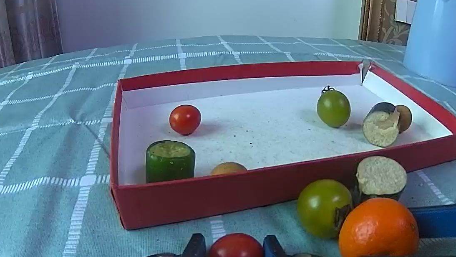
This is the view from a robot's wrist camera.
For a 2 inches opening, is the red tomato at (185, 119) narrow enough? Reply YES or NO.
YES

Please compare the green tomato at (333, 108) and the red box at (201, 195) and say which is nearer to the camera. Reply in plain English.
The red box, it seems.

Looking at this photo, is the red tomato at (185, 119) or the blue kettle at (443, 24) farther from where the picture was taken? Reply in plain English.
My answer is the blue kettle.

